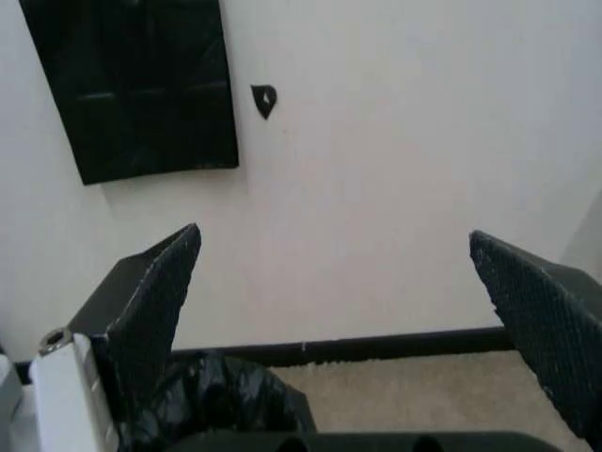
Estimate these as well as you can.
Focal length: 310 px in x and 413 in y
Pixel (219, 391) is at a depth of 41.5 centimetres.
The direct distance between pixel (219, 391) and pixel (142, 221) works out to 37.1 centimetres.
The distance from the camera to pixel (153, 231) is 66.0 centimetres.
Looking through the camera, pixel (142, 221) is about 65.2 centimetres away.
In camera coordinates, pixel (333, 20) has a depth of 51.7 centimetres.
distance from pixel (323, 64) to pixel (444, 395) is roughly 59.2 centimetres
